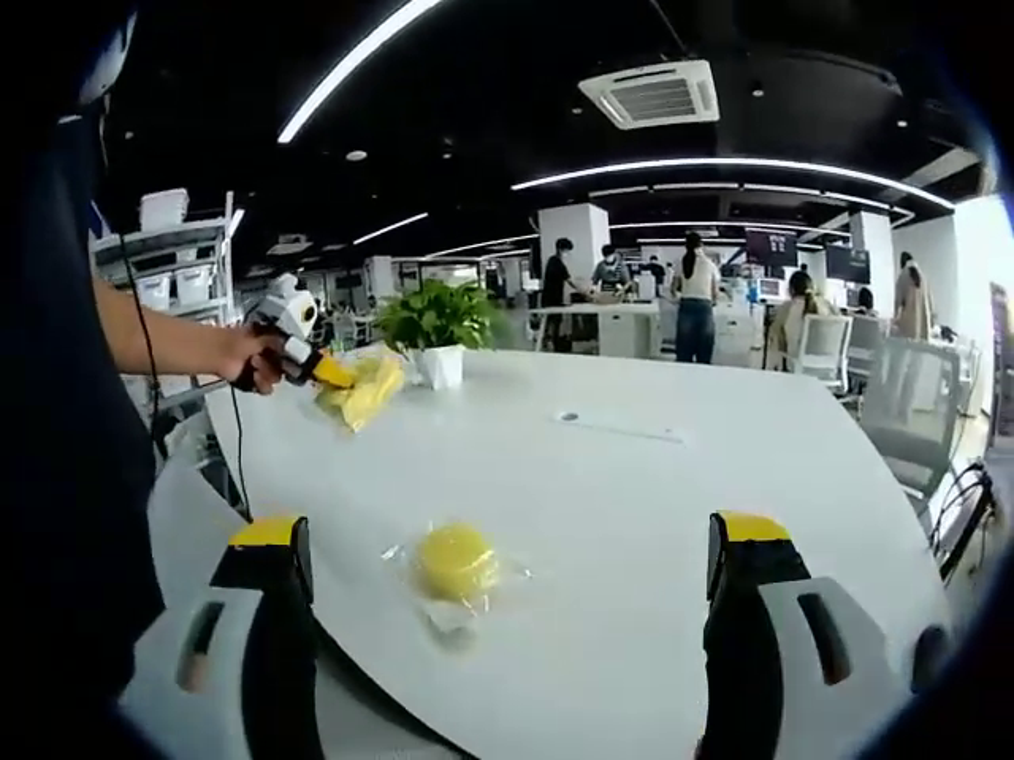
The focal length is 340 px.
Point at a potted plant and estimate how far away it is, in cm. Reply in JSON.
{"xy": [441, 320], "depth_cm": 91.7}
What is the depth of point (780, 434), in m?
0.505
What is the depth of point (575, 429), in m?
0.659
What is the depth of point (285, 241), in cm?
446.8
